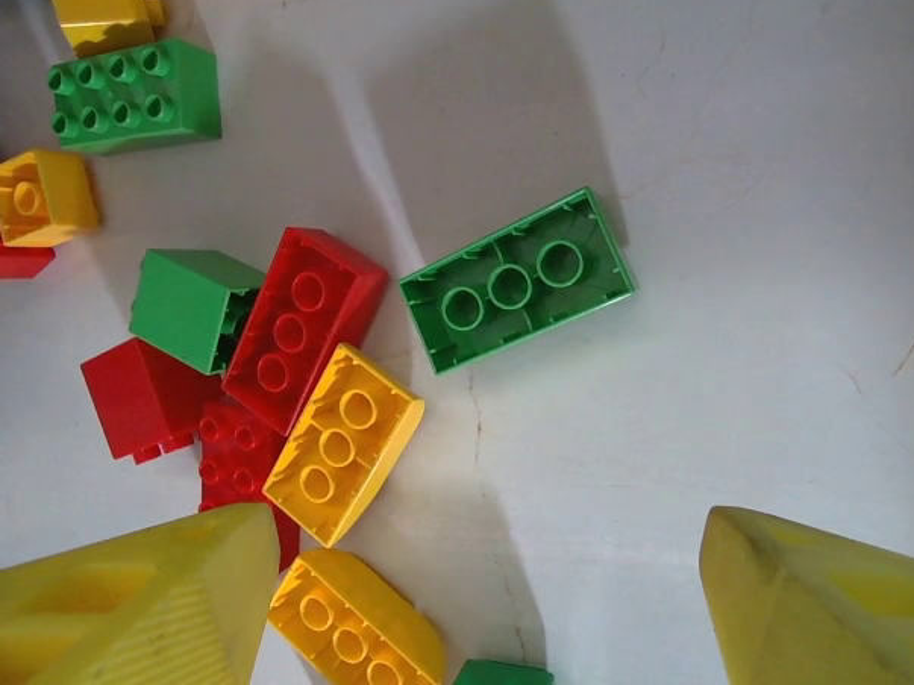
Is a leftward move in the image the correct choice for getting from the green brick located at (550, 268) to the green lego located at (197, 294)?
yes
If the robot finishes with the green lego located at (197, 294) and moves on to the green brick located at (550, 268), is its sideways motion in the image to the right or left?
right
